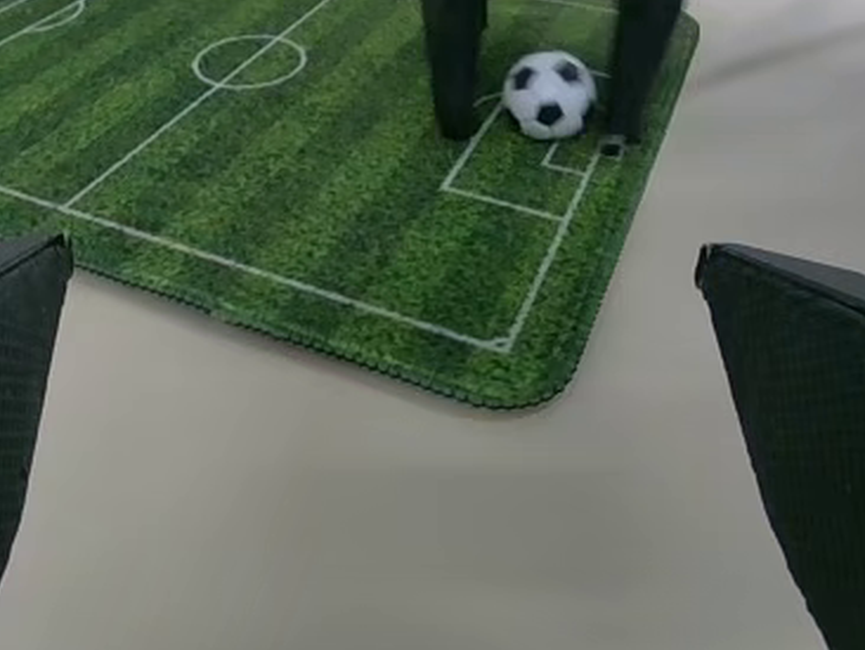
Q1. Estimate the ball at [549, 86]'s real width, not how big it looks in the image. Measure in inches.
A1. It measures about 0.9 in.

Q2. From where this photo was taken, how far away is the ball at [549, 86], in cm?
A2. Looks like 23.4 cm.

